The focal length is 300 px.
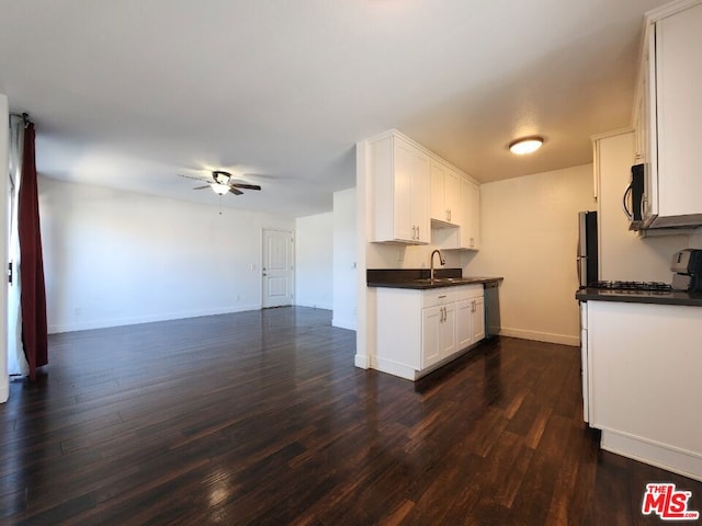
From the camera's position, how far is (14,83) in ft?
7.63

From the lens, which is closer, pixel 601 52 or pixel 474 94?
pixel 601 52

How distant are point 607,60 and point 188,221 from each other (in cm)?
694

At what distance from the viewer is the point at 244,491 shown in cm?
148

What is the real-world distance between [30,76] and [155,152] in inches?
59.3

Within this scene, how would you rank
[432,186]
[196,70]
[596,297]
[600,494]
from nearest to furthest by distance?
[600,494] < [596,297] < [196,70] < [432,186]

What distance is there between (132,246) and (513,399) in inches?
260

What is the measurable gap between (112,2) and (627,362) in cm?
353

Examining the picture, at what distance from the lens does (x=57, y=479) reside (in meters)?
1.55

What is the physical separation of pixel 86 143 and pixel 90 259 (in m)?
2.67

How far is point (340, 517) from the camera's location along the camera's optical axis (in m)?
1.31

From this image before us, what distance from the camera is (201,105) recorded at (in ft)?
8.69

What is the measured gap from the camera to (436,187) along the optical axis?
3898 millimetres

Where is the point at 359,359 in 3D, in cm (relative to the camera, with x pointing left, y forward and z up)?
(-9, 333, -109)

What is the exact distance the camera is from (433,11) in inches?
64.9

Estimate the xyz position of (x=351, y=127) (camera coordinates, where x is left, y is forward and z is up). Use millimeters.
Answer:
(-6, 3055, 1395)

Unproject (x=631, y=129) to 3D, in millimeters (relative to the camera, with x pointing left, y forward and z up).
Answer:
(-2810, 2975, 1336)

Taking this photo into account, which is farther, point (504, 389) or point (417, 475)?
point (504, 389)

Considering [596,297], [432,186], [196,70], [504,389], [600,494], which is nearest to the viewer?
[600,494]

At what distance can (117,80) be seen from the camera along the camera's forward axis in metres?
2.28

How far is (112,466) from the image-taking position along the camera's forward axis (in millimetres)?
1669

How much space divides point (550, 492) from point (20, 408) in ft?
12.1
